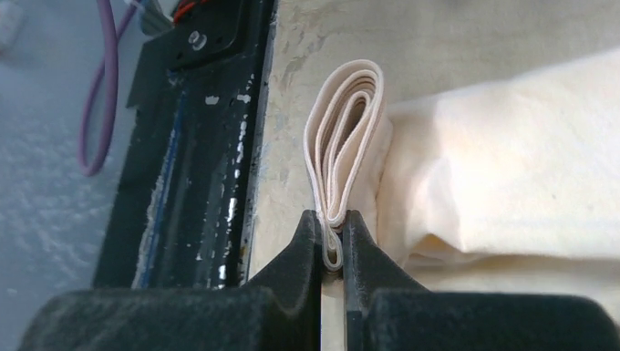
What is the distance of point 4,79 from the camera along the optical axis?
0.524m

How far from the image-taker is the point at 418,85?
0.195 metres

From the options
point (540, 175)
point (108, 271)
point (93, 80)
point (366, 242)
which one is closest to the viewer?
point (366, 242)

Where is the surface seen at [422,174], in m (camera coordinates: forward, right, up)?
(0.152, 0.044, 0.000)

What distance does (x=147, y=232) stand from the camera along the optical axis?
0.839 ft

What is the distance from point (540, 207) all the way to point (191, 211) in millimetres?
191

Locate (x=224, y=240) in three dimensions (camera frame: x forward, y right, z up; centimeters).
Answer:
(22.4, -4.7, -3.6)

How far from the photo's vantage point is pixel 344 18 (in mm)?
241

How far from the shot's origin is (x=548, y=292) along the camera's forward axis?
12.8 centimetres

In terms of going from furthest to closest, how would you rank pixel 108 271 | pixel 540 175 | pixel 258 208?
pixel 108 271 → pixel 258 208 → pixel 540 175

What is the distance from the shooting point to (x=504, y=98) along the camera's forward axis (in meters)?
0.151

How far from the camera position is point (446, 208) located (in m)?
0.140

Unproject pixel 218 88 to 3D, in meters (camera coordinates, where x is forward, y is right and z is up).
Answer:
(0.277, -0.062, 0.059)

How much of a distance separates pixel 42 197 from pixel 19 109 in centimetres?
16.8

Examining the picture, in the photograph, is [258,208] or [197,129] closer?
[258,208]

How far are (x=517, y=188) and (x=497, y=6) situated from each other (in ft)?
0.337

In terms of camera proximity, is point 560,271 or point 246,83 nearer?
point 560,271

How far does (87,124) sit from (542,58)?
347 millimetres

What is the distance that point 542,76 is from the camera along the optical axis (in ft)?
0.486

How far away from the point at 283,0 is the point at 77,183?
0.215 m

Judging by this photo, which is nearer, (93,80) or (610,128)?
(610,128)

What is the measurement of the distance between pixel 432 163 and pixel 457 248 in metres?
0.036

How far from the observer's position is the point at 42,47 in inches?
19.26
